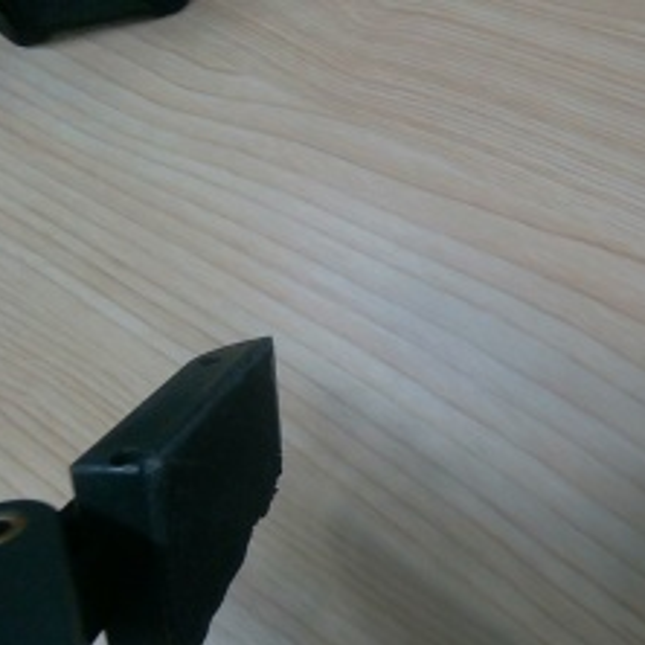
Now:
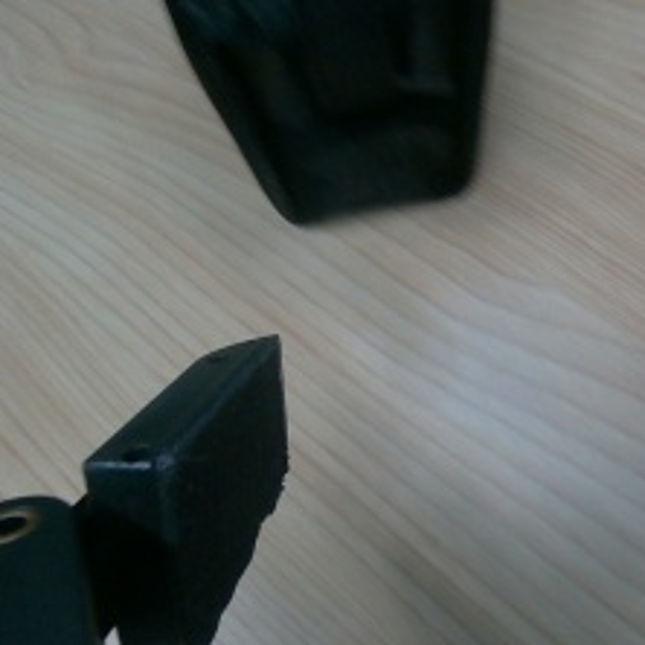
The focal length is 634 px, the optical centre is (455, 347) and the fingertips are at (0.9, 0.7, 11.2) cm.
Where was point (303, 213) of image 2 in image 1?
[26, 34]
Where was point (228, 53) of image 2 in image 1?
out of view
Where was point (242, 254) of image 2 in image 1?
out of view
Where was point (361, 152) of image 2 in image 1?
out of view
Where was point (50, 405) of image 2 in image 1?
out of view
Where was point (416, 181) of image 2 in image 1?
[137, 2]
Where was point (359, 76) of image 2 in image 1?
out of view
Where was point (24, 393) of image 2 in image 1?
out of view
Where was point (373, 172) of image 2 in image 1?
out of view
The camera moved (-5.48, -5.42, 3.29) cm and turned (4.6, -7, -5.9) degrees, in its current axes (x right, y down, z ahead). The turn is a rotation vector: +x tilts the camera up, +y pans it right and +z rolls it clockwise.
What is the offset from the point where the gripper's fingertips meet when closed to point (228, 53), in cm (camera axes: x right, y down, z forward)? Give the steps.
Match in image 1: out of view, so can't triangulate
Depth by eye ≈ 13.8 cm
Right of the camera = (x − centre x) × depth ÷ focal length = (228 − 455) × 13.8 ÷ 634 = -4.9 cm
Down from the camera = (y − centre y) × depth ÷ focal length = (53 − 347) × 13.8 ÷ 634 = -6.4 cm
Offset = (right, down, depth) − fingertips = (-4.9, -6.4, 13.8) − (0.9, 0.7, 11.2) = (-5.8, -7.1, 2.6) cm
If I closed now, would that point be between the fingertips? no
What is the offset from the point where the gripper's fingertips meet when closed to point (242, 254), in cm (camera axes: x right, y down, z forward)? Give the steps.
Match in image 1: out of view, so can't triangulate
Depth by eye ≈ 18.0 cm
Right of the camera = (x − centre x) × depth ÷ focal length = (242 − 455) × 18.0 ÷ 634 = -6.0 cm
Down from the camera = (y − centre y) × depth ÷ focal length = (254 − 347) × 18.0 ÷ 634 = -2.6 cm
Offset = (right, down, depth) − fingertips = (-6.0, -2.6, 18.0) − (0.9, 0.7, 11.2) = (-6.9, -3.3, 6.8) cm
If I closed now, would that point be between the fingertips? no
